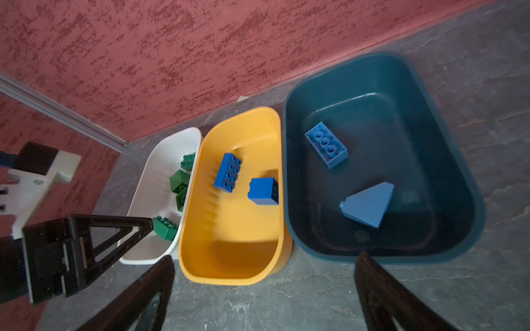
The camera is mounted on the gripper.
Query: In the frame, are the jaws right or left of the light blue brick @ 326,149?
Result: Left.
Query: Looking at the photo, should the gripper move up or down to increase its distance from the teal tub @ 402,86?
Result: Down.
Query: Say left or right: where is the teal tub @ 402,86 relative to the gripper in the picture?
Result: Right.
Query: Without moving the wedge, would the gripper need to be moved left to get in line with it?
Result: No.
